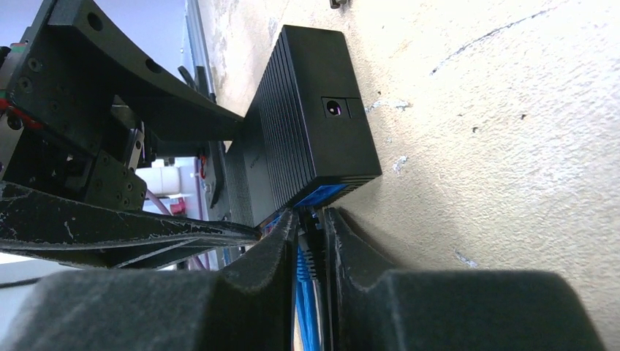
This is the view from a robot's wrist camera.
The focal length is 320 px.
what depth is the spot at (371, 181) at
5.0 inches
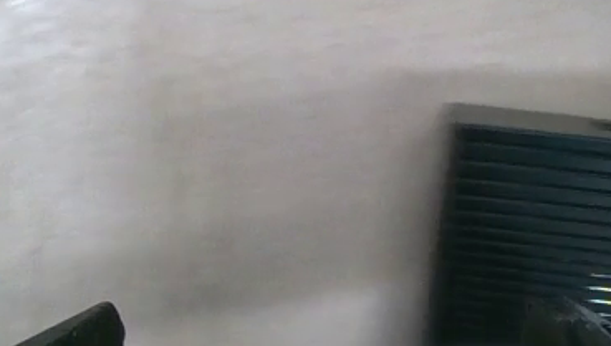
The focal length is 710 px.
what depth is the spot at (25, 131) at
6.8 inches
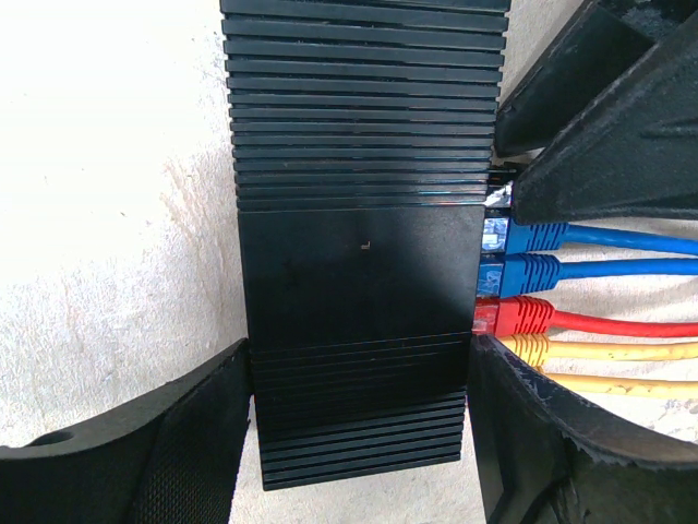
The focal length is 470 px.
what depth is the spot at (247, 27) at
4.0 inches
